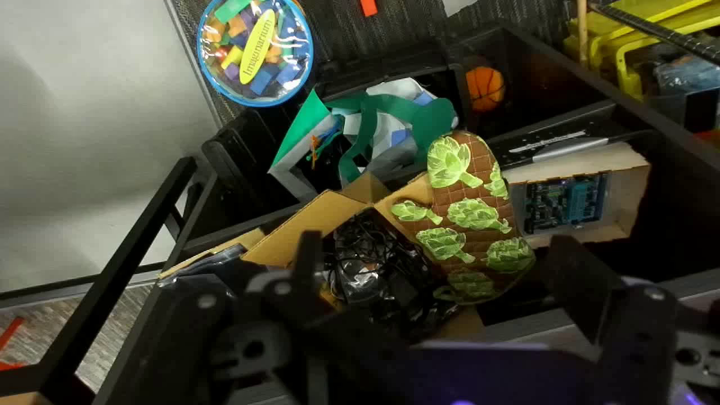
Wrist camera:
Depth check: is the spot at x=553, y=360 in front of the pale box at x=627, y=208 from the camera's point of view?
Yes
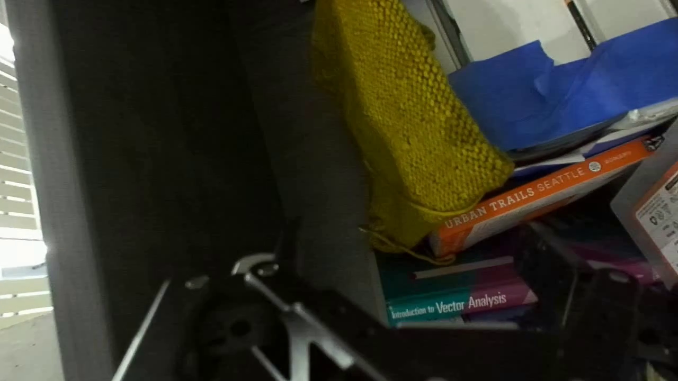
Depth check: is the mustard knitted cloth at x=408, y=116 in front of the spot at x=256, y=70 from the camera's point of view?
Yes
